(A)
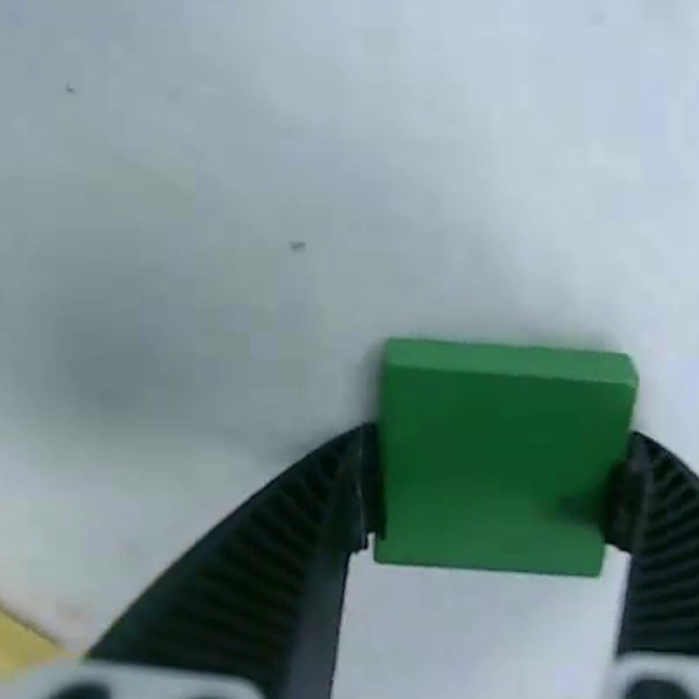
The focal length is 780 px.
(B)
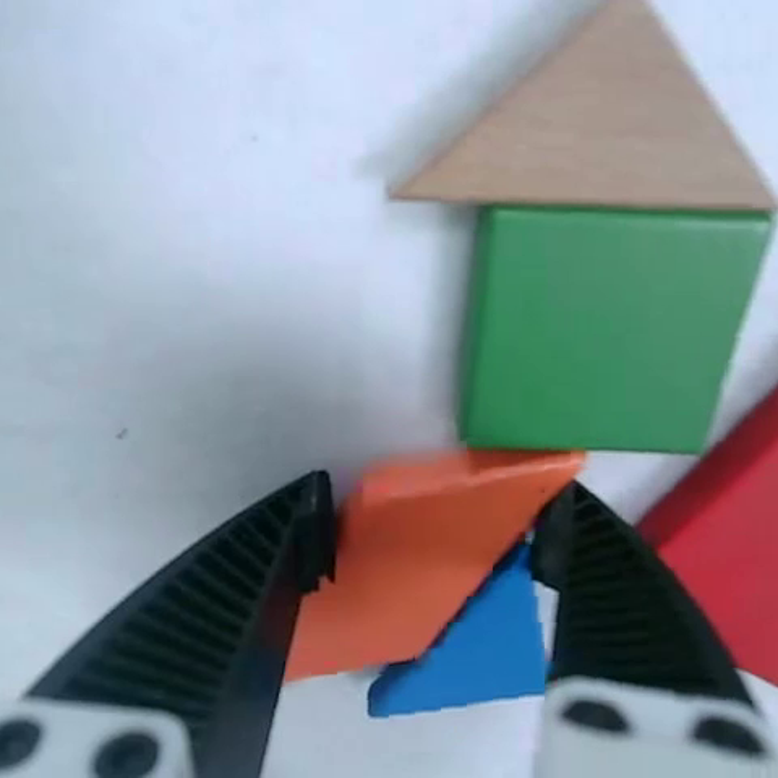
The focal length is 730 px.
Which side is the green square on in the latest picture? Right.
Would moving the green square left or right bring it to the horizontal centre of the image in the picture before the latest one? Left.
